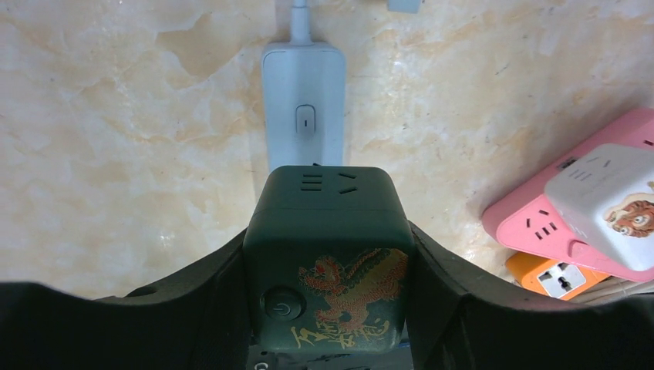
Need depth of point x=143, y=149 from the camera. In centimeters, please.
20.3 cm.
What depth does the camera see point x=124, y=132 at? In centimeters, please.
19.5 cm.
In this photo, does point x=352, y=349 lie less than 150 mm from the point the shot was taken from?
Yes.
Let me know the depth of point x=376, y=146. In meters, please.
0.233 m.
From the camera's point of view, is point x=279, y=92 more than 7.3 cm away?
Yes.
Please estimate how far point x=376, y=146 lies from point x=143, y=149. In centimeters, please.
15.0 cm.
